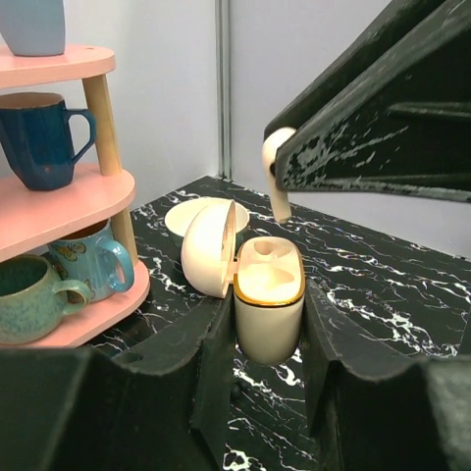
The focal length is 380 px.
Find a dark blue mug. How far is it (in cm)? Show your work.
Pixel: (29, 120)
Endpoints: (41, 92), (41, 189)
Size in pixels = 189 - 92 = 97 px
Physical size ≈ 12.3 cm
Distance = focal length · physical size / size in pixels = 380 · 12.3 / 97 = 48.2 cm
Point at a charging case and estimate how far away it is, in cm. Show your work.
Pixel: (267, 275)
Endpoints: (201, 210), (299, 338)
Size in pixels = √((299 - 201)² + (338 - 210)²) = 161 px
Physical size ≈ 5.1 cm
Distance = focal length · physical size / size in pixels = 380 · 5.1 / 161 = 12.0 cm
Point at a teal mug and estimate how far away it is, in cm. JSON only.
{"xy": [17, 298], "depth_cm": 45.2}
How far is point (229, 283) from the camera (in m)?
0.122
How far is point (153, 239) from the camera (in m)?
0.768
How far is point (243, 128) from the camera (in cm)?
99.4
